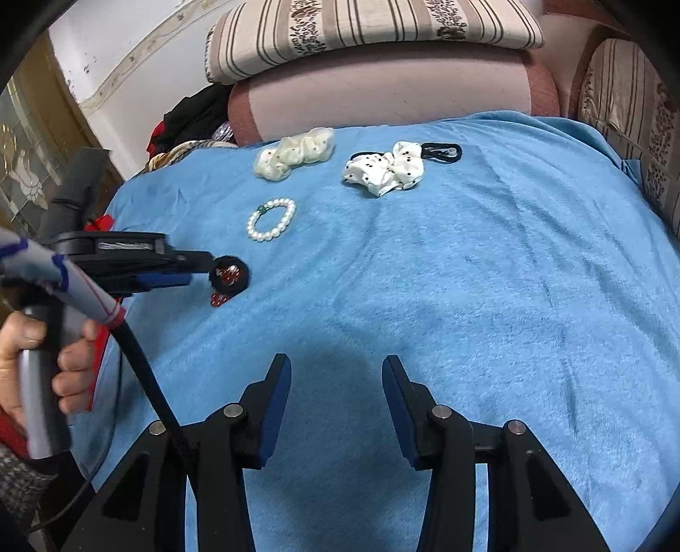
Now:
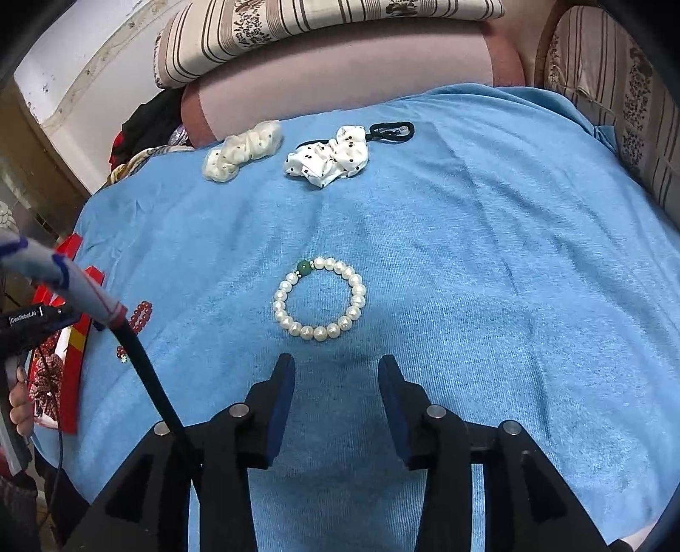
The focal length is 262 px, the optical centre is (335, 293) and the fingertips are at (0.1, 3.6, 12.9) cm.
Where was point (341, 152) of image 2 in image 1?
[399, 165]
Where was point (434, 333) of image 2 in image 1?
[483, 335]
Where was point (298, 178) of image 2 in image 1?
[355, 185]
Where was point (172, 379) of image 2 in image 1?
[216, 364]
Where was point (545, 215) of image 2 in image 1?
[578, 240]
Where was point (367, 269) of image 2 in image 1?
[423, 275]
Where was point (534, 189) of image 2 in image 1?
[568, 217]
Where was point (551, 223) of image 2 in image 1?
[583, 248]
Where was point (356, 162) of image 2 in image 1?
[413, 176]
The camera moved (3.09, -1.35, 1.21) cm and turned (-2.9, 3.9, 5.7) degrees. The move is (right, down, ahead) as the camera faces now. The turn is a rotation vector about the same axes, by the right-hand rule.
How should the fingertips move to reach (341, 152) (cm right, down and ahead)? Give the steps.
Match in image 1: (399, 165)
Lens distortion: too large to triangulate
Estimated depth: about 23.6 cm
Right of the camera: about 0.6 cm
Down from the camera: about -14.1 cm
Offset = (right, down, depth) - fingertips = (0.6, -14.1, 23.6) - (0.1, 3.6, 12.9) = (0.5, -17.7, 10.7) cm
Would closing now pinch that exact spot? no
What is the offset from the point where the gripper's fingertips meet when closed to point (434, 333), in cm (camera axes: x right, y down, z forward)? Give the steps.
Match in image 1: (483, 335)
Lens distortion: too large to triangulate
Estimated depth: about 15.3 cm
Right of the camera: about 6.1 cm
Down from the camera: about 2.5 cm
Offset = (right, down, depth) - fingertips = (6.1, 2.5, 15.3) - (0.1, 3.6, 12.9) = (6.0, -1.1, 2.4) cm
Would closing now pinch that exact spot? no
